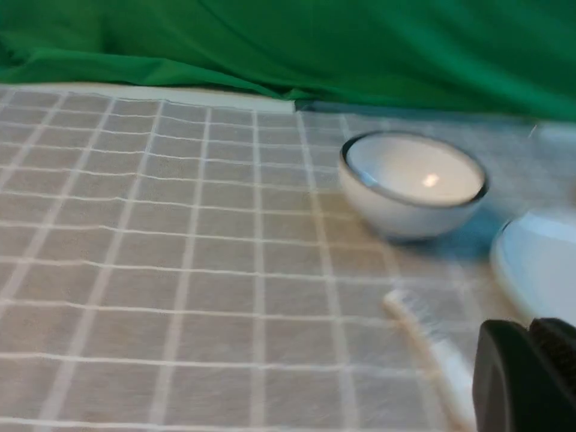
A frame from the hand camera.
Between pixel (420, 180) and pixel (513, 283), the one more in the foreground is pixel (513, 283).
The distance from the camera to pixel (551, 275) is 40.4 cm.
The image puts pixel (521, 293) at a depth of 37.4 cm.
